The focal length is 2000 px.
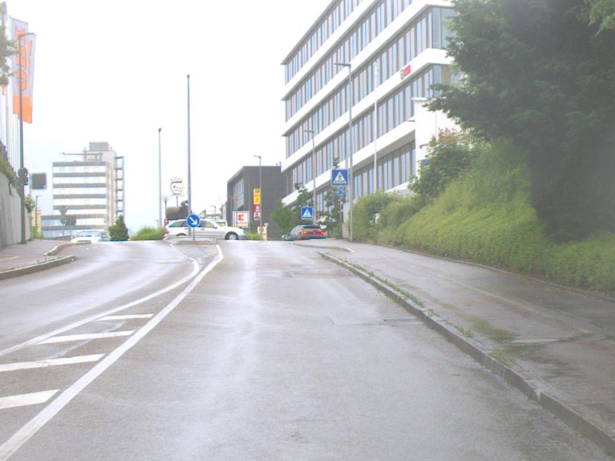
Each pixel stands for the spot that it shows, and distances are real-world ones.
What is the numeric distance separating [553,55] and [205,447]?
26.1 m

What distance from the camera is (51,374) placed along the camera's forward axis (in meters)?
17.8

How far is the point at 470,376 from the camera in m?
18.1

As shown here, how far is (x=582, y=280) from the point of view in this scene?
34.3 m

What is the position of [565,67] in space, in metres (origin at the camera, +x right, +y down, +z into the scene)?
(4.77, -3.00, 36.95)

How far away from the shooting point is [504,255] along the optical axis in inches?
1821

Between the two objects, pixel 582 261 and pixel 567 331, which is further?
pixel 582 261

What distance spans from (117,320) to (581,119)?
43.5 ft

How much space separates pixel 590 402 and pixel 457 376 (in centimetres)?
352

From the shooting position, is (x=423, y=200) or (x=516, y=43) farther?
(x=423, y=200)

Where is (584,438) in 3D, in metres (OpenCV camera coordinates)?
(1.80, 1.34, 12.95)

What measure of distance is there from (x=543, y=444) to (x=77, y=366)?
6.82m

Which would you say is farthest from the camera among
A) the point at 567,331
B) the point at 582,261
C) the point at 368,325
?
the point at 582,261

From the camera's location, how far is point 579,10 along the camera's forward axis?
37430 mm

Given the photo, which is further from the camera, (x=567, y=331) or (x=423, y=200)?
(x=423, y=200)

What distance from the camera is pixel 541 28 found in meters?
37.5

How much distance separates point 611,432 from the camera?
1291 cm

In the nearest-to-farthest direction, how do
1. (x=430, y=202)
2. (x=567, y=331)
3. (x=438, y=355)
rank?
(x=438, y=355)
(x=567, y=331)
(x=430, y=202)

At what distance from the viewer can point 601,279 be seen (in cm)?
3246

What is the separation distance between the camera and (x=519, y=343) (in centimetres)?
2050

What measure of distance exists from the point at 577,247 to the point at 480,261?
494 inches

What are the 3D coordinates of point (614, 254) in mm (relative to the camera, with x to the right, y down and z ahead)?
(4873, 368, 31649)

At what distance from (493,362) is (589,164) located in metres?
18.0
